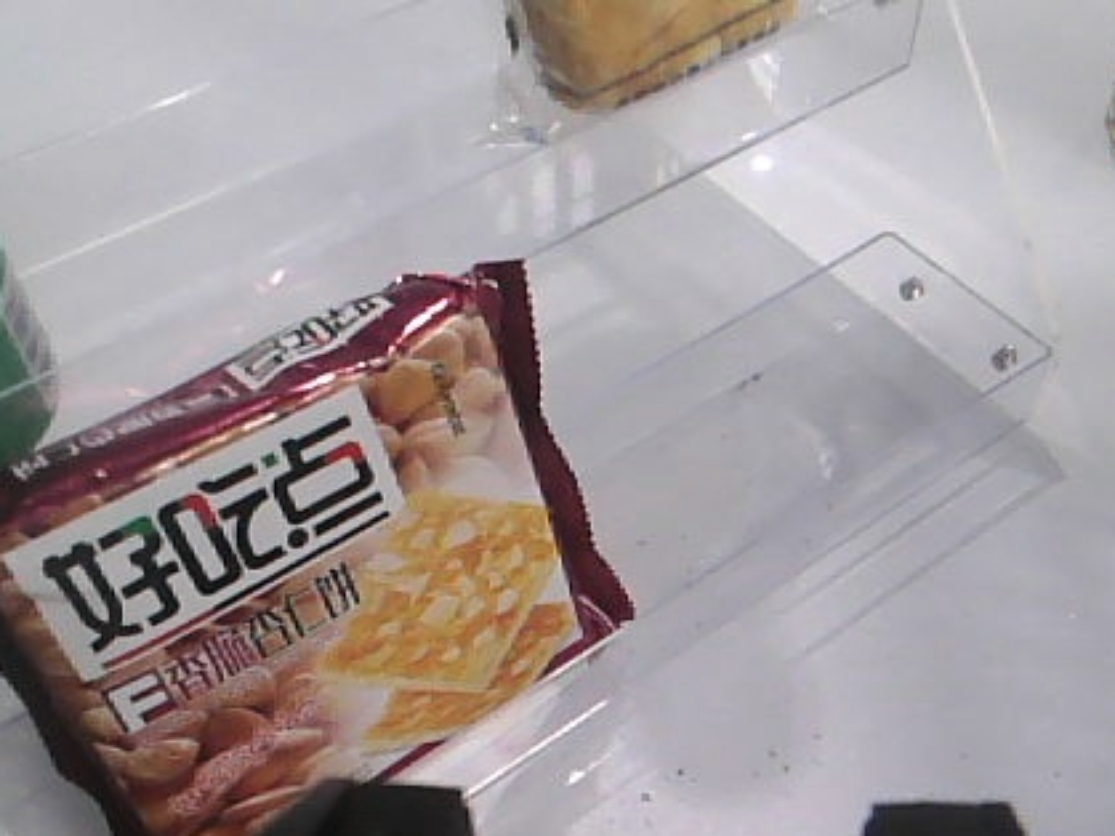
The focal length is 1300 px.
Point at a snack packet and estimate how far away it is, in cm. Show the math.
Position in the image: (256, 587)
Endpoints: (32, 711), (550, 437)
Apparent span = √((550 - 32)² + (711 - 437)²) = 586 px
Real span ≈ 13.3 cm
Depth = focal length × real span / apparent span = 1300 × 13.3 / 586 = 29.5 cm
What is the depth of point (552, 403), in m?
0.455
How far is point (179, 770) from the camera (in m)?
0.300
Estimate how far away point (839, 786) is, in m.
0.367
